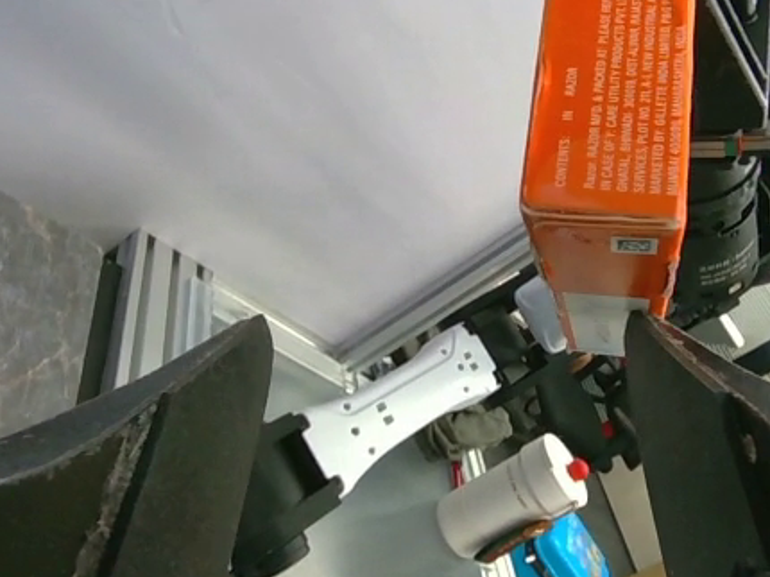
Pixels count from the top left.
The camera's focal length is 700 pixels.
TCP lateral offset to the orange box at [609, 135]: right 1.0 inches
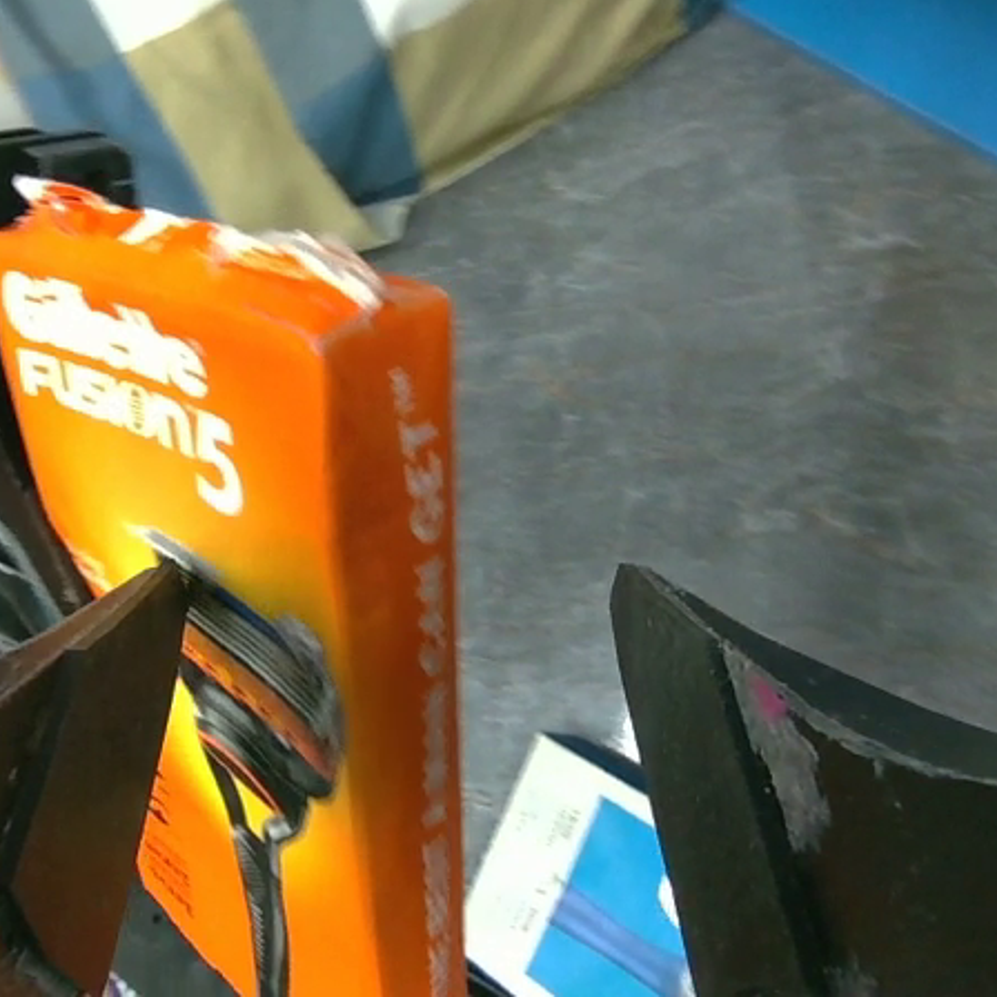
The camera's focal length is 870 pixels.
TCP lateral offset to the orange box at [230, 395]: left 0.9 inches
